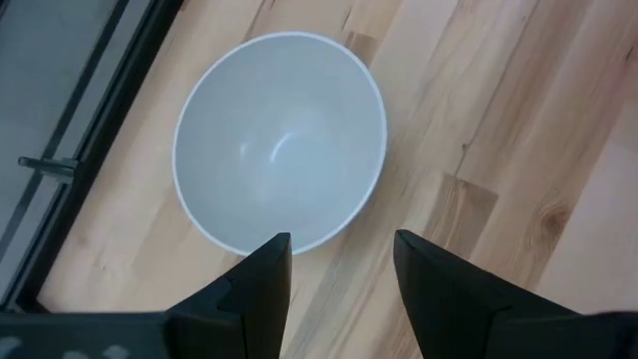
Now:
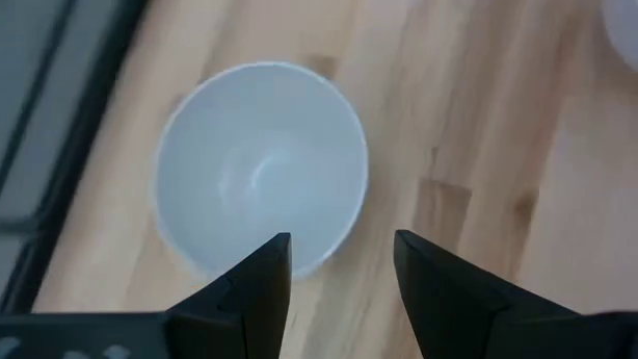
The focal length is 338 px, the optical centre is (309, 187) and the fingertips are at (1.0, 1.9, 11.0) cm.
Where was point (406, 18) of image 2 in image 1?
[453, 12]
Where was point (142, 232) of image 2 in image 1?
[164, 189]
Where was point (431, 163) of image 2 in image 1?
[459, 160]
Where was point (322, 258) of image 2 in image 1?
[323, 239]
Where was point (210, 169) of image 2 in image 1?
[231, 136]
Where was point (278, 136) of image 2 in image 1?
[303, 113]
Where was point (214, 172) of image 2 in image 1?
[235, 139]
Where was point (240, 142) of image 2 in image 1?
[265, 112]
